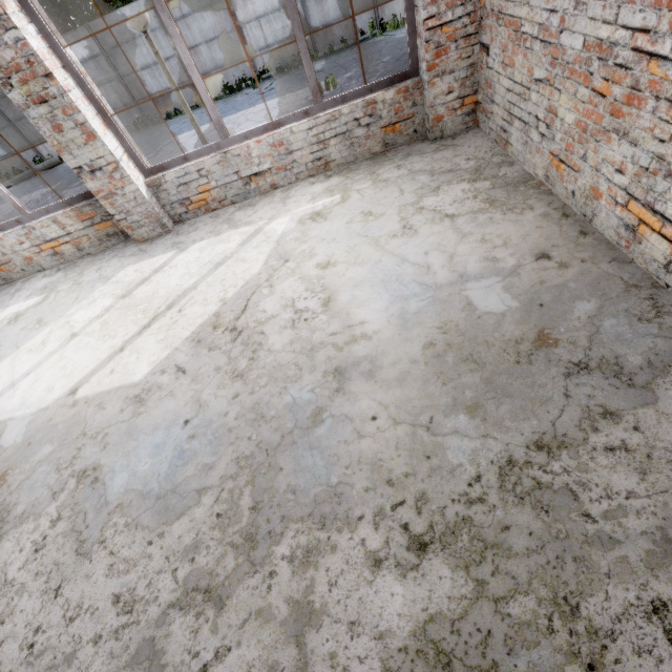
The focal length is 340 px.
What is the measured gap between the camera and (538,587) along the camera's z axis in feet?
5.07

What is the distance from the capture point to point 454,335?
2.52 meters

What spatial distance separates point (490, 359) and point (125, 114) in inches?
816

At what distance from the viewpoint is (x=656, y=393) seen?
6.24ft

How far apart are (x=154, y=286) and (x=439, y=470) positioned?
3.89 metres

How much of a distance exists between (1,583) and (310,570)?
7.30 feet

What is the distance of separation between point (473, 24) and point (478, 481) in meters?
4.62

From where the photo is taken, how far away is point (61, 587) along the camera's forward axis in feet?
7.08

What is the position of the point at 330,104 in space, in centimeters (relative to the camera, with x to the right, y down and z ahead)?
(-7, -298, 432)

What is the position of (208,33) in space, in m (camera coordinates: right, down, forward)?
(-5.47, -12.98, 14.40)

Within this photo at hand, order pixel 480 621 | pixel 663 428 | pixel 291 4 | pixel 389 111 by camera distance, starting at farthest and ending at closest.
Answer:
pixel 389 111, pixel 291 4, pixel 663 428, pixel 480 621

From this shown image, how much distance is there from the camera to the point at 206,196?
4.90 meters

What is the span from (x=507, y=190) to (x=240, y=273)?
2962 millimetres

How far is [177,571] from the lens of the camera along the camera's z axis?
2021 mm

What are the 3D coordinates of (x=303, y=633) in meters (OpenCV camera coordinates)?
(-0.16, 1.48, 1.67)

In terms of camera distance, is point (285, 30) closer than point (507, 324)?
No

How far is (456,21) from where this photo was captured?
3627 millimetres

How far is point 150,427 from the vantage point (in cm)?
278

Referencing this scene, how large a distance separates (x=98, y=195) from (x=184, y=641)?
5.05 m

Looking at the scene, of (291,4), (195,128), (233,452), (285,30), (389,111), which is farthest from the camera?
(285,30)

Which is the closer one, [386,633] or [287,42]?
[386,633]

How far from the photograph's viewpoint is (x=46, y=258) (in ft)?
17.5

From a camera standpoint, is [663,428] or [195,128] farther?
[195,128]
